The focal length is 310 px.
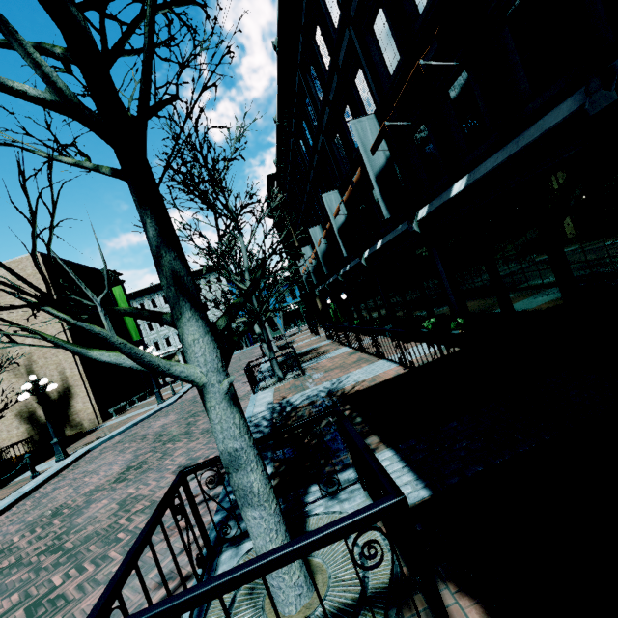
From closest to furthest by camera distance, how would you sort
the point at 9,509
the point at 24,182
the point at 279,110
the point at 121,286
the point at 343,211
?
1. the point at 24,182
2. the point at 9,509
3. the point at 343,211
4. the point at 279,110
5. the point at 121,286

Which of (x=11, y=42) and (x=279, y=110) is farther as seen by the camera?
(x=279, y=110)

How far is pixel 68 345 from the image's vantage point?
2.15m

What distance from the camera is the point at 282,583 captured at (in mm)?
2545

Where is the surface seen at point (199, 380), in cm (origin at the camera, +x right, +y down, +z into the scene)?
(-92, 60, 259)

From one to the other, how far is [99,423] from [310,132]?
2157 cm

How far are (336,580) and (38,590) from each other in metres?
4.82

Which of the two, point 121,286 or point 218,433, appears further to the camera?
point 121,286

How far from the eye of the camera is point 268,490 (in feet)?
8.78

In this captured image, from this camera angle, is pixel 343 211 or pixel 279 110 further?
pixel 279 110

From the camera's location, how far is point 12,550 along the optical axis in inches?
241

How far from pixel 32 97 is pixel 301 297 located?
36.1 meters

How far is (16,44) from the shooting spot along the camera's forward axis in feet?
7.06

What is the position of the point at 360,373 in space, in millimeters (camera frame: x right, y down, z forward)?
(1511, 1878, 9039)

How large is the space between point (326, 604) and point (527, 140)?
6.35 m

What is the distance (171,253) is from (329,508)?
3348 mm

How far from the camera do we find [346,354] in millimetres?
12695

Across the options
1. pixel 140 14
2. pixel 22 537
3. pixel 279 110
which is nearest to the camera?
pixel 140 14

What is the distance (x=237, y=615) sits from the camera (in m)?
2.71

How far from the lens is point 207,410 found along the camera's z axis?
8.71ft

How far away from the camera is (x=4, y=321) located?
82.0 inches

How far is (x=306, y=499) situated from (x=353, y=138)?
1144 cm

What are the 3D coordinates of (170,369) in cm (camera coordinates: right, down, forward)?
(-107, 47, 240)
